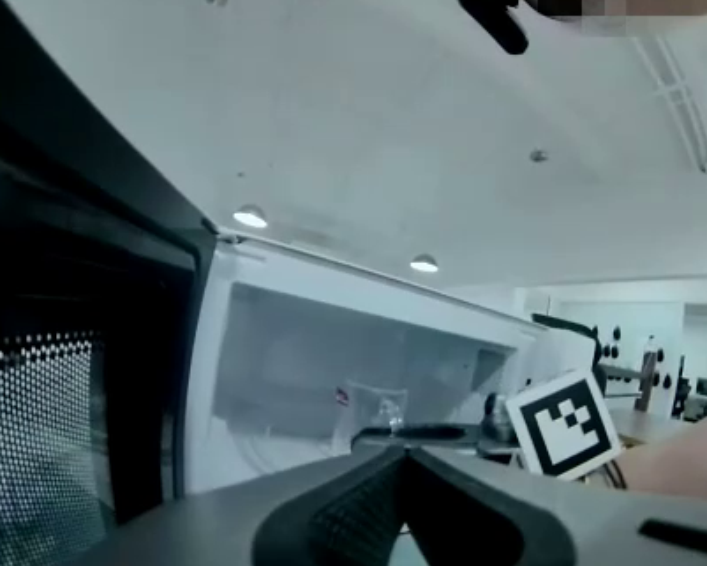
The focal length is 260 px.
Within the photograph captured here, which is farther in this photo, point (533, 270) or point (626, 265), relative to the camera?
point (533, 270)

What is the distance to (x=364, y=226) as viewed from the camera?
5.907 metres

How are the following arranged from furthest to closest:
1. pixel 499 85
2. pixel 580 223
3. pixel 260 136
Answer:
1. pixel 260 136
2. pixel 580 223
3. pixel 499 85

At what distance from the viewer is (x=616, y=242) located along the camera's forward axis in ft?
7.813

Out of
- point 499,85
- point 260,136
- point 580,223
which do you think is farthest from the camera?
point 260,136

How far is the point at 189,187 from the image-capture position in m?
4.309

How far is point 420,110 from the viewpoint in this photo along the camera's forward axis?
111.56 inches

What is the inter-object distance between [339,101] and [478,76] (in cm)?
163.9

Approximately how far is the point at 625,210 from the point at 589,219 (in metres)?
0.508

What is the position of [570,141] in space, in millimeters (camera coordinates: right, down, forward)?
(2411, -1755, 2296)

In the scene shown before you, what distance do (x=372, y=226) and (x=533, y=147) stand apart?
3.631m

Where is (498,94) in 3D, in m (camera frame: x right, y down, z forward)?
(1.393, -2.035, 2.231)

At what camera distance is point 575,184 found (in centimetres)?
282.6

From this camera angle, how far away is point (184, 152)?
3604 mm

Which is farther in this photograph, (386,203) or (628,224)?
(386,203)

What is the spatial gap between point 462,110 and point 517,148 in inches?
34.46

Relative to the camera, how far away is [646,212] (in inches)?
79.58

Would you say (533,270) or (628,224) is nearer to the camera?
(628,224)

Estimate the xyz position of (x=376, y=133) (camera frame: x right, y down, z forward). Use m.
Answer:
(0.247, -2.034, 3.403)

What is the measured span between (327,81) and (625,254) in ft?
13.676

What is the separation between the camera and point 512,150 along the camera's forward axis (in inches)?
112.31

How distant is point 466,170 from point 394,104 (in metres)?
1.400

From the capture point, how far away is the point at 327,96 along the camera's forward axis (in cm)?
297.7
